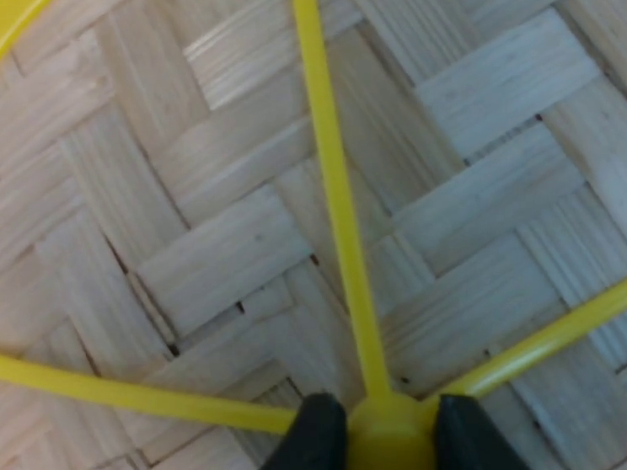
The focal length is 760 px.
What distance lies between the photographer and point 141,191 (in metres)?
0.132

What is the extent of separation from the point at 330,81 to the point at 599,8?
0.045 metres

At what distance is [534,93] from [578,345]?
0.042 m

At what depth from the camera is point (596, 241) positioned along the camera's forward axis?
120mm

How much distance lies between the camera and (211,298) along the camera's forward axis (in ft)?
0.423

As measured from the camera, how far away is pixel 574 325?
119 millimetres

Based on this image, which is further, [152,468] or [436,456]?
[152,468]

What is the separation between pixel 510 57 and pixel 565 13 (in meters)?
0.012

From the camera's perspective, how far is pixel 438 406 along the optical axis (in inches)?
4.38

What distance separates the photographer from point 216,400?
0.417 feet

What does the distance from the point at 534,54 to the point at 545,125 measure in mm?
12

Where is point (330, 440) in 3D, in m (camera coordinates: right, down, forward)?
(0.002, 0.027, 0.098)

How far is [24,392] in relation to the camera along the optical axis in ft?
0.445

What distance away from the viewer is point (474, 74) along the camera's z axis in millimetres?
124

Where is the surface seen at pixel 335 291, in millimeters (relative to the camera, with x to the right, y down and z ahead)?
(4, 9, 125)

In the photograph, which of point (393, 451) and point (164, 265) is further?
point (164, 265)

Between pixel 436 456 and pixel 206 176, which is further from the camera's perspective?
pixel 206 176

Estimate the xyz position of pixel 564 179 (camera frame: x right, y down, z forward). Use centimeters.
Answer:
(4.1, -0.9, 12.1)

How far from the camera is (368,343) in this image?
0.122 m

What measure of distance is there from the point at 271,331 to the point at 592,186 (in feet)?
0.189

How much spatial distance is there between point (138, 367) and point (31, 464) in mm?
26
